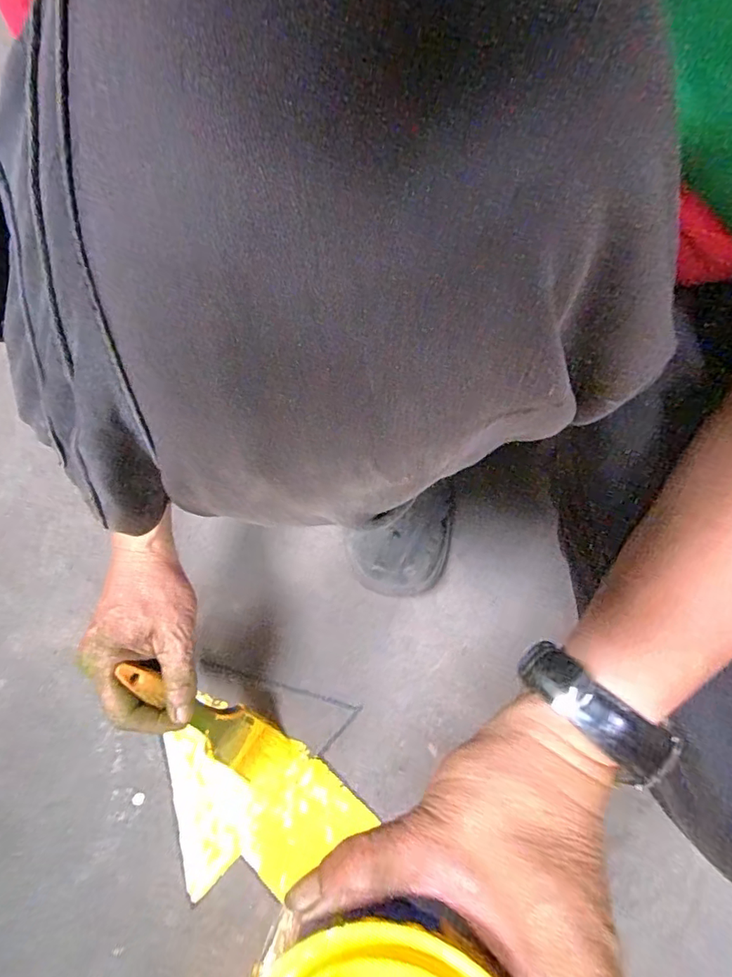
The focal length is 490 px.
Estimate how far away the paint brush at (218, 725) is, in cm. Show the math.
Edges: (122, 662), (283, 768)
Physical span parallel to the image plane: about 14.8 cm
Span in the image = sqrt((283 - 122)^2 + (768 - 662)^2) = 193 px
Depth = focal length * physical span / span in the image = 490 * 14.8 / 193 = 37.6 cm
